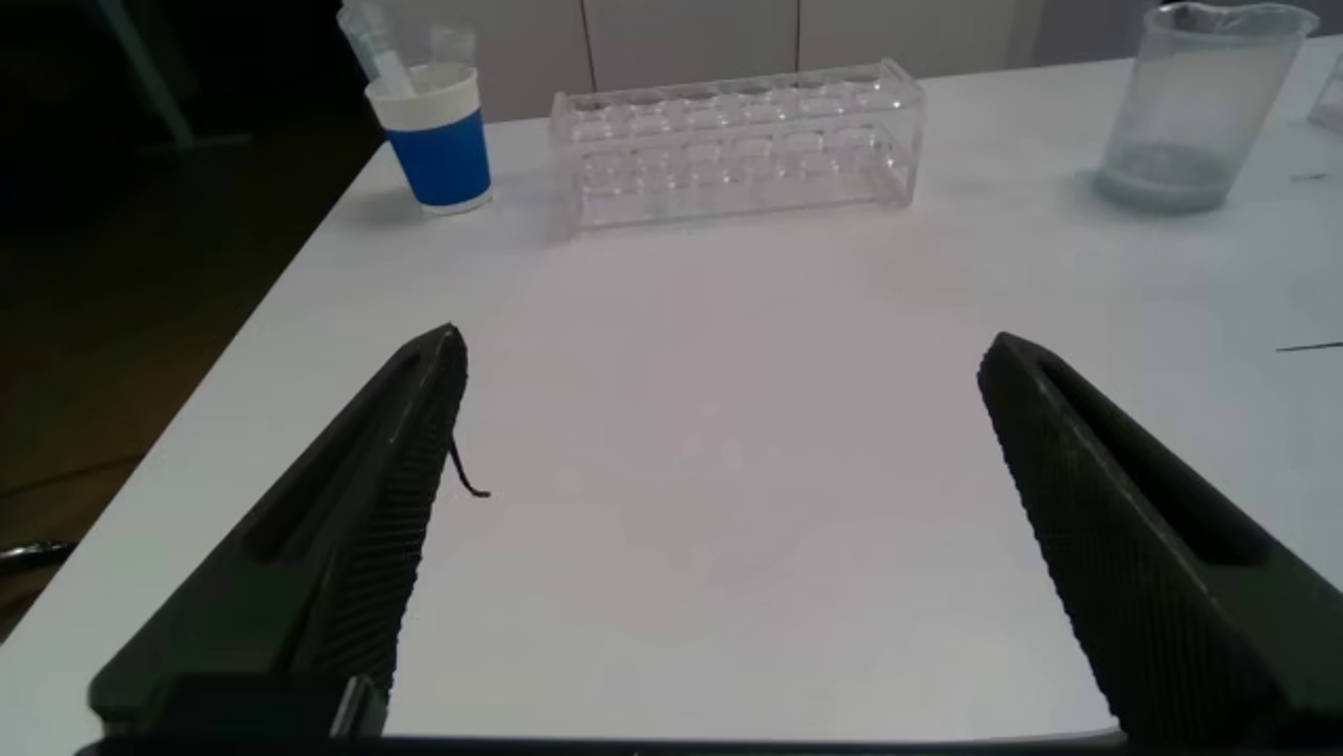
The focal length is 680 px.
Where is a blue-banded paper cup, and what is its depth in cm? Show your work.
Pixel: (431, 122)
Edges: (418, 68), (439, 212)
Size in pixels = √((439 − 418)² + (212 − 68)²) = 146 px
True size ≈ 9.9 cm
Distance = focal length × true size ÷ size in pixels = 680 × 9.9 ÷ 146 = 46.1 cm
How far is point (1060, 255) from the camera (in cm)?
40.0
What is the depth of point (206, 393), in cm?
37.1
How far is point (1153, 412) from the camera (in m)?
0.298
